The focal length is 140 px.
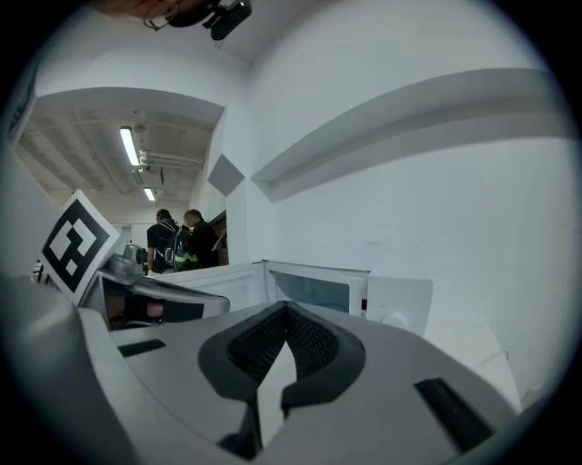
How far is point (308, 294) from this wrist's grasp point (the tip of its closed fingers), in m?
0.529

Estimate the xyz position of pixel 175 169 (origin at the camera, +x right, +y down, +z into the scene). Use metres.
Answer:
(-3.003, -1.680, 2.809)

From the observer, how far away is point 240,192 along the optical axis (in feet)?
2.775

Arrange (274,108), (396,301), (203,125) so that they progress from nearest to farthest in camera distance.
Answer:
(396,301), (274,108), (203,125)

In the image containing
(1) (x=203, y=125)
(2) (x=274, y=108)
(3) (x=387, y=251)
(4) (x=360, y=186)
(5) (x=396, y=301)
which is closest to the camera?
(5) (x=396, y=301)

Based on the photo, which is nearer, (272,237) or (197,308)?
(197,308)

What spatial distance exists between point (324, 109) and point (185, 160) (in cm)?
308.1

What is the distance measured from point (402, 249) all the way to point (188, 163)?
3.536 m

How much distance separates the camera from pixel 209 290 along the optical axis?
321 millimetres

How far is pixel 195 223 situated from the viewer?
1.777 metres

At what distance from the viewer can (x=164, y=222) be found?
4.080ft

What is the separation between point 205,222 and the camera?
5.904 ft

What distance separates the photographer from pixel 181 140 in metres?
1.967

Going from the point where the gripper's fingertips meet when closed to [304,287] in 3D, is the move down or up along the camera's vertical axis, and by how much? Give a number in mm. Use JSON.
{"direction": "down", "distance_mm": 186}

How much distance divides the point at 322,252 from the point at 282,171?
508 millimetres

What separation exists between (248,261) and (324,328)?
0.754 metres

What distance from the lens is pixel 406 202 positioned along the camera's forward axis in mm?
369

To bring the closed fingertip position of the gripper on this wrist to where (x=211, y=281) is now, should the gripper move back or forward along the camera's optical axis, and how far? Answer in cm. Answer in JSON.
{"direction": "forward", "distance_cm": 21.8}

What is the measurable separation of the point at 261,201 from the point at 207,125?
2.312 meters

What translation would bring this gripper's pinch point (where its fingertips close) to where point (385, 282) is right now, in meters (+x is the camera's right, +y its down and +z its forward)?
(0.147, 0.020, 0.065)

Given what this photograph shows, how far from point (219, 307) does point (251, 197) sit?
2.500ft

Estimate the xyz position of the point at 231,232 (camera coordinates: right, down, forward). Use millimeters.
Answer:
(-442, -7, 989)

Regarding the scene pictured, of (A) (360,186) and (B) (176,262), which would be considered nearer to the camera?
(A) (360,186)

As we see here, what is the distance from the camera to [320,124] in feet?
1.370

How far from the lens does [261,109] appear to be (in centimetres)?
71.4

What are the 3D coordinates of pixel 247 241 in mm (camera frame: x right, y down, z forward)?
(-245, 47, 775)

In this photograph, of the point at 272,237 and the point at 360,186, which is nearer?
the point at 360,186
